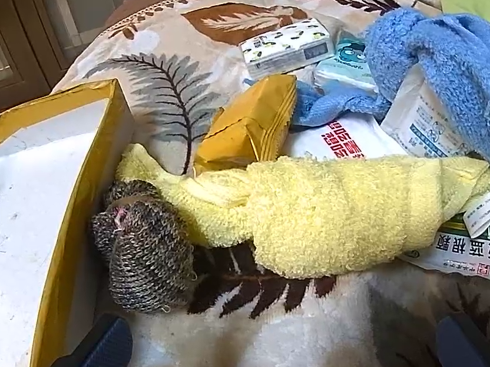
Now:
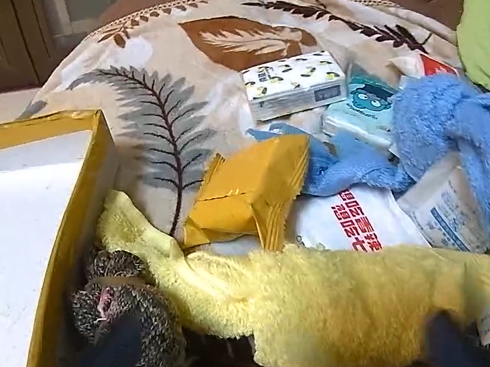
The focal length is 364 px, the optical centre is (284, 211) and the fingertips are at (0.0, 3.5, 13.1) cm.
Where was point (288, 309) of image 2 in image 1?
[280, 202]
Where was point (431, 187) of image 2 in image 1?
[406, 105]
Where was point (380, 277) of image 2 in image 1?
[360, 171]
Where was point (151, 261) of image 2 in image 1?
[163, 188]
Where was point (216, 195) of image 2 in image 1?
[218, 130]
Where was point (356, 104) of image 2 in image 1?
[343, 58]
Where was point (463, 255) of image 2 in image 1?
[441, 158]
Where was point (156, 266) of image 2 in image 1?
[168, 190]
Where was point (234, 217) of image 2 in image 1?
[233, 141]
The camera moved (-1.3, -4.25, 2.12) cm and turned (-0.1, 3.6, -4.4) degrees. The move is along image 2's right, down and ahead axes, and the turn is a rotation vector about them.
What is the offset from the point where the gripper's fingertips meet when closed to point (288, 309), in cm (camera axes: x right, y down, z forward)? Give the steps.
Match in image 1: (280, 202)
Lens distortion: small
With the camera's turn undone = (280, 202) rotated by (0.1, -3.6, 4.4) degrees = (258, 200)
Disparity in y = 200 - 309 = -109 px
Pixels from centre = 200 - 211 = -11 px
Depth = (focal length × move down - pixels from centre × move ahead) / disparity = (364 × (-4.25) - (-11) × 2.12) / (-109) = (-1547 - (-23.32)) / (-109) = -1523.68 / (-109) = 14.0 cm
Right of the camera = (x - centre x) × depth / focal length = (288 - 284) × 14.0 / 364 = 0.2 cm
Down from the camera = (y - centre y) × depth / focal length = (309 - 211) × 14.0 / 364 = 3.8 cm
Offset = (right, down, depth) - fingertips = (0.2, 3.8, 14.0) - (0.0, 3.5, 13.1) = (0.2, 0.3, 0.9) cm
Would the fingertips close on that exact spot? maybe
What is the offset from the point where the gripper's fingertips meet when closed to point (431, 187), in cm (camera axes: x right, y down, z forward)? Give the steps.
Match in image 1: (406, 105)
Lens distortion: too large to triangulate
Depth by eye ≈ 17.0 cm
Right of the camera ≈ 7.3 cm
Down from the camera ≈ -1.2 cm
Offset = (right, down, depth) - fingertips = (7.3, -1.2, 17.0) - (0.0, 3.5, 13.1) = (7.3, -4.7, 3.9) cm
Would the fingertips close on that exact spot? no
